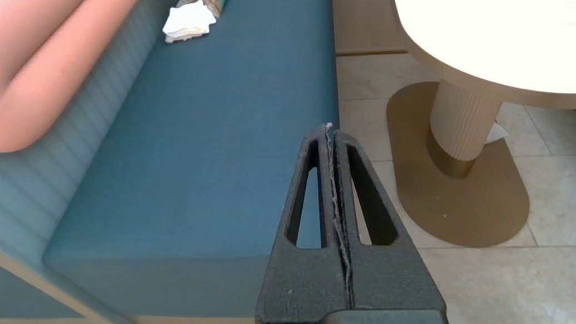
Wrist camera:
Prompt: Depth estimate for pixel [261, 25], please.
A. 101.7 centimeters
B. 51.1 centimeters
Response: A.

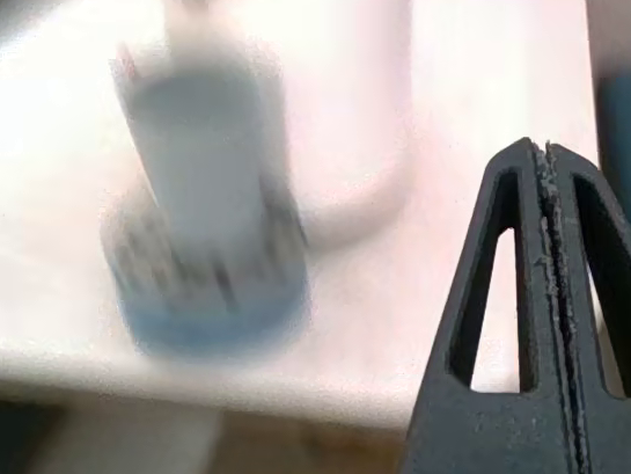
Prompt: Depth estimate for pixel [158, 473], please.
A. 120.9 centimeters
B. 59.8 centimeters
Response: A.

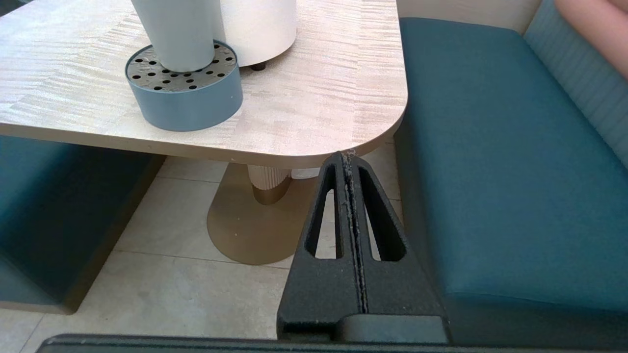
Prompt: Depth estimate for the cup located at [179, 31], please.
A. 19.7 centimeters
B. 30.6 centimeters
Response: B.

